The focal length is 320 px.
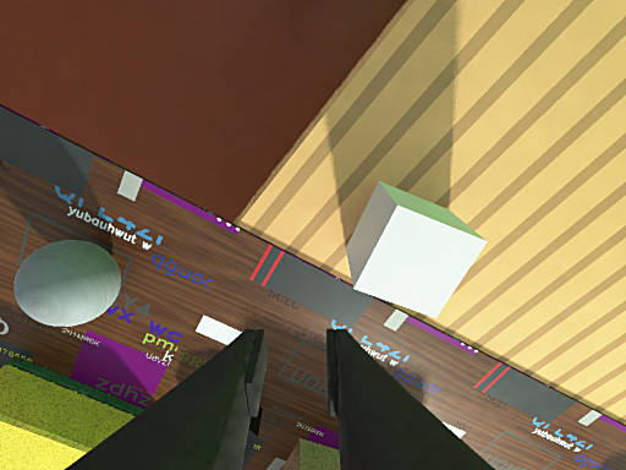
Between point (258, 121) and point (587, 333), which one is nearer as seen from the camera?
point (587, 333)

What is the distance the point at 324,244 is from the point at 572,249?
0.453 feet

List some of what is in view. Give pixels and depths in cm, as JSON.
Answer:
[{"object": "ball", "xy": [67, 283], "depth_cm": 14.5}, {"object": "sponge", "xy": [53, 417], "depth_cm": 19.4}, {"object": "block", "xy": [410, 250], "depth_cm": 13.5}]

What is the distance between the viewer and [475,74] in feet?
0.48

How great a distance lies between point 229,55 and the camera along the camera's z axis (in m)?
0.90

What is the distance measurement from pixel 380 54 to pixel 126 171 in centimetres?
13.4

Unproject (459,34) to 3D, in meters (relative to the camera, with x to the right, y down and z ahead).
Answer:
(0.064, -0.087, 0.141)

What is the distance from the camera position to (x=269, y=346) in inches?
8.08

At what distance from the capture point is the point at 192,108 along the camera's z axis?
951mm

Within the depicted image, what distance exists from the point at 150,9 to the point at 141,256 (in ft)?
3.18

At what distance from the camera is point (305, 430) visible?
0.23 m

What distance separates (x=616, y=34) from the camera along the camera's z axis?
141 mm

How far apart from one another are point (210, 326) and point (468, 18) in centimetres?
20.6

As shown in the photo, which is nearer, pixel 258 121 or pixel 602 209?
pixel 602 209

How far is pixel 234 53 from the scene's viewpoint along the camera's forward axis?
895 millimetres

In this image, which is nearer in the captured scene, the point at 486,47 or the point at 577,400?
the point at 486,47

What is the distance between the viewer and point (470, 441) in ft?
0.78

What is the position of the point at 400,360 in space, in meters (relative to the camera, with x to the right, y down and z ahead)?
(0.056, 0.081, 0.209)
